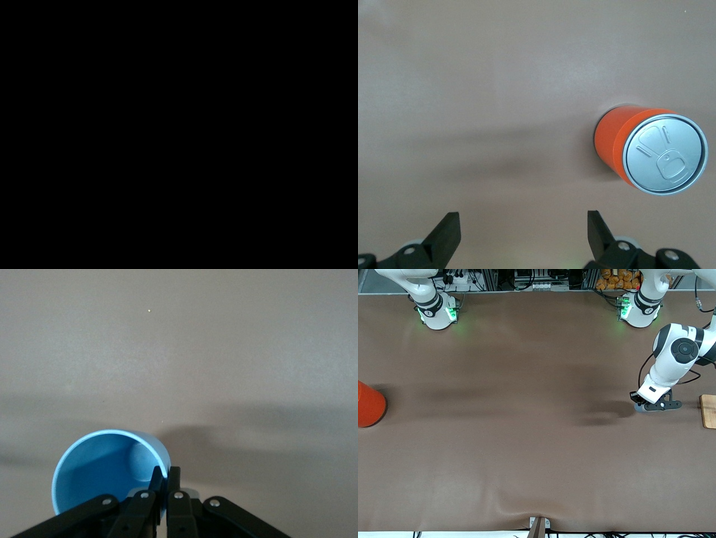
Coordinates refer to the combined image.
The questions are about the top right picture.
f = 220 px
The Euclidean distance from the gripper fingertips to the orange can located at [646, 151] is 34.3 cm.
